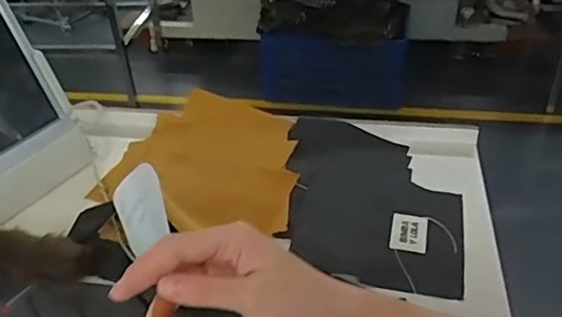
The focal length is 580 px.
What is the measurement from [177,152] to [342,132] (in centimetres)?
20.2

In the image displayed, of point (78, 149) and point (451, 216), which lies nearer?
point (451, 216)

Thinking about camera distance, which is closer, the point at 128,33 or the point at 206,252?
the point at 206,252

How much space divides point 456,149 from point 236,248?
44.3 centimetres

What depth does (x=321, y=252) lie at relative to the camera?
22.44 inches

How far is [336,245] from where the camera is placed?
57.8 cm

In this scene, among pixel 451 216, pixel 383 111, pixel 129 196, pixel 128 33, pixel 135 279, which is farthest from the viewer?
pixel 383 111

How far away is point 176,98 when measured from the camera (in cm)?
272.7

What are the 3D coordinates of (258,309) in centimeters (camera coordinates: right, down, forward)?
(-1.3, 8.9, 34.2)

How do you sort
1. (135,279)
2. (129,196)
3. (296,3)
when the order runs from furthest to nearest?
(296,3), (129,196), (135,279)

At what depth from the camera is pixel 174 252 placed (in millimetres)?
340

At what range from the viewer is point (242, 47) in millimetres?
2888

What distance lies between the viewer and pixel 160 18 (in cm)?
275.8

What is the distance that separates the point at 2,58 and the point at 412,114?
7.848 feet

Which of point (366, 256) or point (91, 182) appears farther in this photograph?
point (91, 182)

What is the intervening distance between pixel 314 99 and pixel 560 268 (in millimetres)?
1374

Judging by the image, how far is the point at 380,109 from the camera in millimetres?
2935

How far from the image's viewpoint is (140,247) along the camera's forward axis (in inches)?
21.43

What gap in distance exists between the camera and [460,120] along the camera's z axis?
2.743 m

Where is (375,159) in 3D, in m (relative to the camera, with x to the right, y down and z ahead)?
(0.112, 0.001, 0.694)

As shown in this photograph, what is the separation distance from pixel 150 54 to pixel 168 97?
241 millimetres

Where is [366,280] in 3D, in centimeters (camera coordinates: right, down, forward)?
(8.1, 11.5, 54.5)

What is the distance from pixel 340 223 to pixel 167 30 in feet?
7.726
